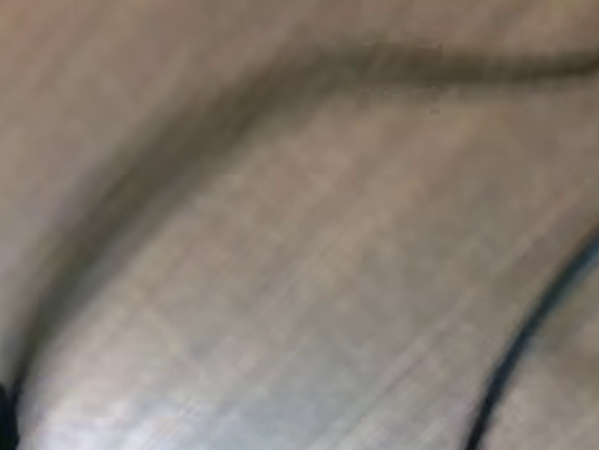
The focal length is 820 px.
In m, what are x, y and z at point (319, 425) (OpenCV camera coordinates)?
(0.007, 0.062, 0.264)

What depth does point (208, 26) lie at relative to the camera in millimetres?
287

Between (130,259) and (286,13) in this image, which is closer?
(286,13)

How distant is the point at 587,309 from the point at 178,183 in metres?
0.142

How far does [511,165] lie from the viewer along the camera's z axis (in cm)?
24.1

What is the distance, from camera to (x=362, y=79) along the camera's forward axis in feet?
0.858

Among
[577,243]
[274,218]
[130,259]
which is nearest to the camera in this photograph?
[577,243]

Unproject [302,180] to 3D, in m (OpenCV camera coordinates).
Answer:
(0.001, -0.015, 0.269)

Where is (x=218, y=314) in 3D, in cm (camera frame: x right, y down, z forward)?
(-2.6, 2.9, 28.0)

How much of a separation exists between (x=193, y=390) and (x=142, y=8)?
13.7cm

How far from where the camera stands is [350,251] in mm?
262

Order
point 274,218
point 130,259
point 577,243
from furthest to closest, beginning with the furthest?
point 130,259 → point 274,218 → point 577,243

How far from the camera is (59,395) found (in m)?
0.306

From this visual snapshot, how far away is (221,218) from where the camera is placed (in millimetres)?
281

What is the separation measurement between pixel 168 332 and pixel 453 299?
101 millimetres

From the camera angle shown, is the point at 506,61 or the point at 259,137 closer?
the point at 506,61

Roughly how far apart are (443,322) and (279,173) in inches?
2.86

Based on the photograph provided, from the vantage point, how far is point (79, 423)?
302 mm

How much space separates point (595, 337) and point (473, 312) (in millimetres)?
35

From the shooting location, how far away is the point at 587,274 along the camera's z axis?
0.231m

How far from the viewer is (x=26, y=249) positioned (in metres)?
0.315

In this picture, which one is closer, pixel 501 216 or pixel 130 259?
pixel 501 216

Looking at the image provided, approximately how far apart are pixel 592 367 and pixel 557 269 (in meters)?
0.029
